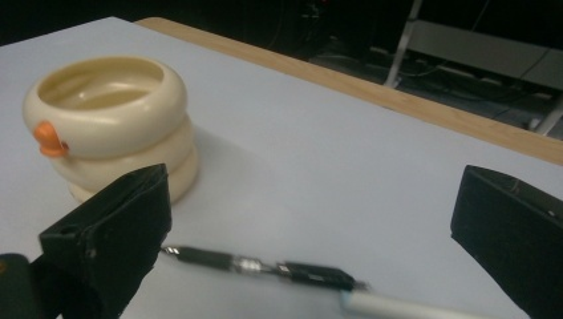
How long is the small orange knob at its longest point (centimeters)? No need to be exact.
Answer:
2 centimetres.
